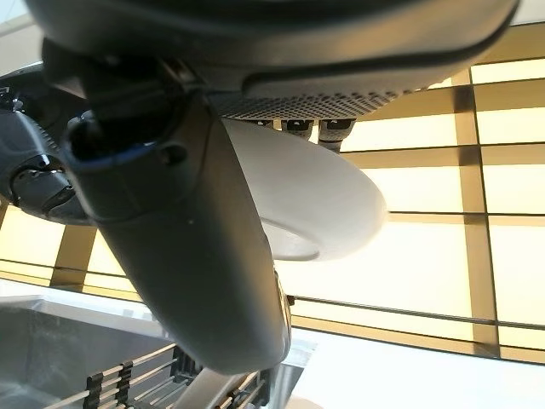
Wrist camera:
The real-world distance between pixel (186, 227) and pixel (111, 179) is approximately 0.6 in.
The depth at pixel (186, 227) is 2.2 in.
The distance from the camera to pixel (243, 163) is 3.6 in.
Checking pixel (268, 319) against pixel (111, 179), the farther from the camera turns out to be pixel (268, 319).
Pixel (257, 244) appears at a camera distance of 2.7 in.
The z-distance from the camera to pixel (109, 180) is 1.9 in.
Judging by eye, pixel (80, 88) is 1.8 in from the camera.
